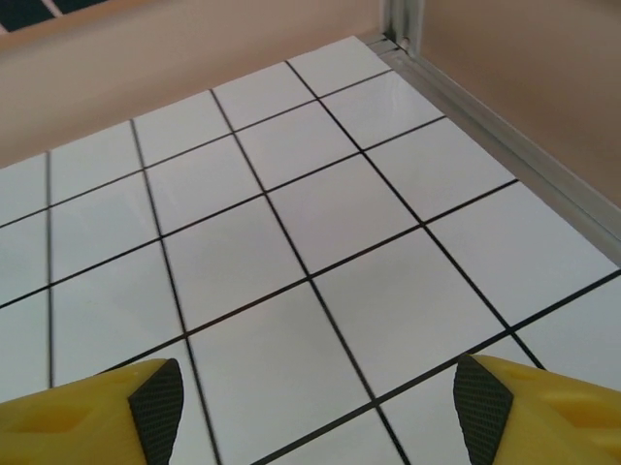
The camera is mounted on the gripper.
measured depth of the metal rail at <505, 136>:
352 mm.
the spot at <537, 149>/the spot at <378, 404> farther from lens:
The spot at <537, 149>.
farther item, the spot at <29, 208> vs the spot at <32, 273>:
The spot at <29, 208>.
